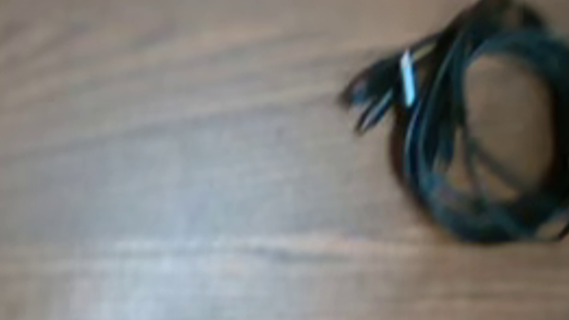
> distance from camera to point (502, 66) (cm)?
45.8
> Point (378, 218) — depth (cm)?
40.6
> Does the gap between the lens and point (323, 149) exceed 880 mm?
nope
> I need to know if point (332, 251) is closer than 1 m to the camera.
yep
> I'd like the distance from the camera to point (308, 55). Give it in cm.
41.9
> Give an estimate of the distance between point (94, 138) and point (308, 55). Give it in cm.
13.3
